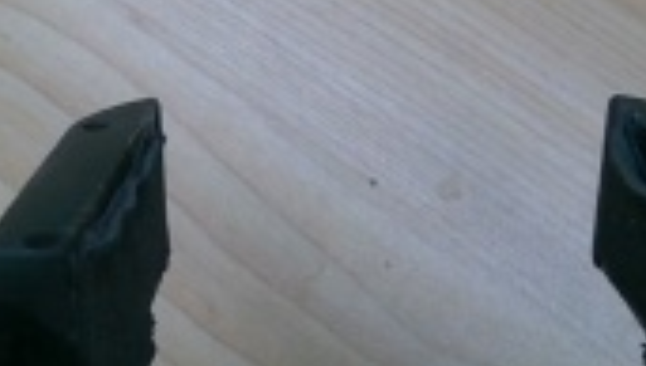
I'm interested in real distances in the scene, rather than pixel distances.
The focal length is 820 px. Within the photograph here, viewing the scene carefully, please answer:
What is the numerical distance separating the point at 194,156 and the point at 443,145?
5.1 centimetres

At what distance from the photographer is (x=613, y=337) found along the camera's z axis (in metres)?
0.158

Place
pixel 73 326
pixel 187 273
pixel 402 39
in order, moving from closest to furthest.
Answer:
pixel 73 326 → pixel 187 273 → pixel 402 39

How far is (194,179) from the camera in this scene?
16.5 centimetres

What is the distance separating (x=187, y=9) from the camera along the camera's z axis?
181 mm

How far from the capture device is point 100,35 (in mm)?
177

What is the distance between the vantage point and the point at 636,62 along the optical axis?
0.182 meters

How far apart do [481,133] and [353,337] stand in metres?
0.051

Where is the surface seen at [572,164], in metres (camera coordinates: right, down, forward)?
(0.051, -0.004, 0.171)

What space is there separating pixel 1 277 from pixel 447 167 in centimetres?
11.4

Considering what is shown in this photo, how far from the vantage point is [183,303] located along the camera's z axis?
0.156 m

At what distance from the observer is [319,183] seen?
0.166 meters

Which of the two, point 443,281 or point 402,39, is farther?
point 402,39

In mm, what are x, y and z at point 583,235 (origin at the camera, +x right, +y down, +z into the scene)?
(52, 10, 165)

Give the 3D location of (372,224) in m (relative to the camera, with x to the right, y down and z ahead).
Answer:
(0.010, 0.008, 0.164)

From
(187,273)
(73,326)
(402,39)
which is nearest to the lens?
(73,326)

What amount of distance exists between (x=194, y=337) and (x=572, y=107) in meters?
0.092

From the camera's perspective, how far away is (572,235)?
16.5 cm

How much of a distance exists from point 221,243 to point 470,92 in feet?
0.204

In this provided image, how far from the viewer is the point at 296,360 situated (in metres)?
0.153

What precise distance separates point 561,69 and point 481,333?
62mm

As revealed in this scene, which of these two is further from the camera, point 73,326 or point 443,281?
point 443,281
